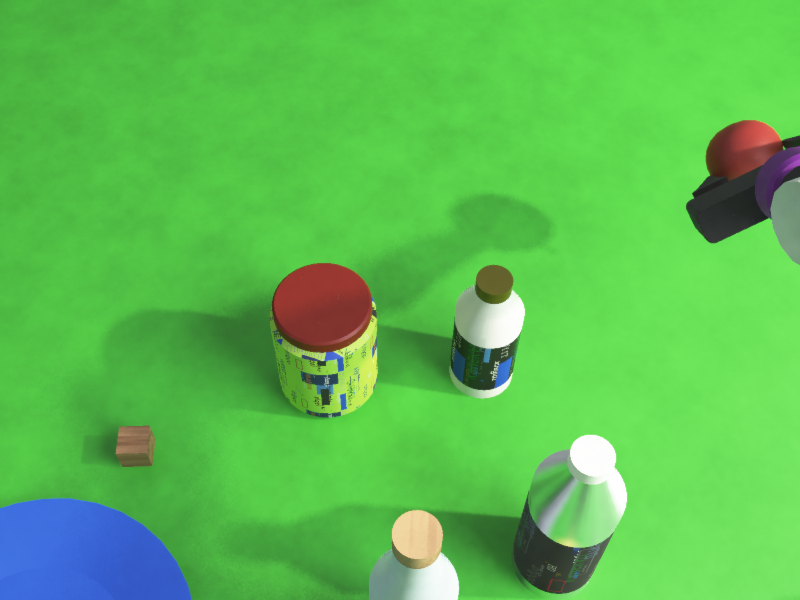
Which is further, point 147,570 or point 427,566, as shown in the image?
point 147,570

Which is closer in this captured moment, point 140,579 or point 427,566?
point 427,566

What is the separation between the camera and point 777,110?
1108mm

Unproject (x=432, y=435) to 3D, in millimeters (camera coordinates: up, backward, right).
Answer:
(-120, -874, 29)

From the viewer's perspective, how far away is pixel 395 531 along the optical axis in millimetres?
582

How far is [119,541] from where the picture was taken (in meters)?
0.80

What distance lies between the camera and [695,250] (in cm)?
99.4

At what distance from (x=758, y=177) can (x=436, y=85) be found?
516 mm

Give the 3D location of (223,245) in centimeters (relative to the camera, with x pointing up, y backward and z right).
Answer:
(5.5, -99.2, -17.7)

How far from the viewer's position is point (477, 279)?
794 millimetres

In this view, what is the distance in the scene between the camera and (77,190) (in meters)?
1.03

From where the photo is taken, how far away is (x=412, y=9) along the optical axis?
119.9 centimetres

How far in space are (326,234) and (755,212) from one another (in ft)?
1.47

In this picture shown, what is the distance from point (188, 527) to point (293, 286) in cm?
21.9

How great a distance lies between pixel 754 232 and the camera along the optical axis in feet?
3.31

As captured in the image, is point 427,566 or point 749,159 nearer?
point 427,566

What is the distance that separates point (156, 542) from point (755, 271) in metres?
0.62
